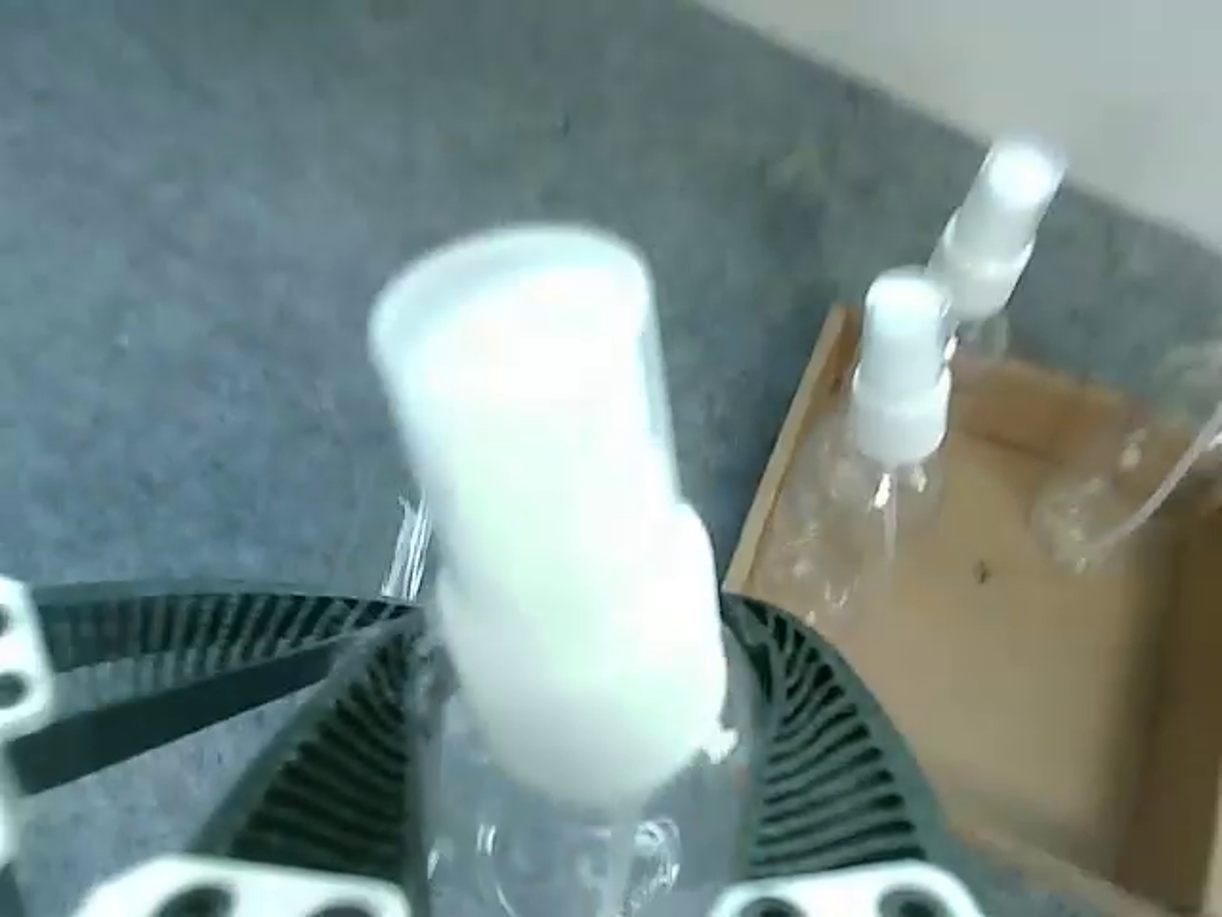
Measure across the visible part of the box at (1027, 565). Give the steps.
True size ≈ 16.5 cm
Edges: (1027, 365), (1027, 875)
Apparent size = 875 - 365 = 510 px
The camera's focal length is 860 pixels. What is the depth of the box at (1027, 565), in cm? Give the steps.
Distance from the camera = focal length * true size / apparent size = 860 * 16.5 / 510 = 27.8 cm
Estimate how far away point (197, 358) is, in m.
0.354
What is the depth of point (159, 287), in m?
0.371
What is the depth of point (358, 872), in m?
0.077
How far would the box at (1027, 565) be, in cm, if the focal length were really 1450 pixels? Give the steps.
Distance from the camera = focal length * true size / apparent size = 1450 * 16.5 / 510 = 46.9 cm
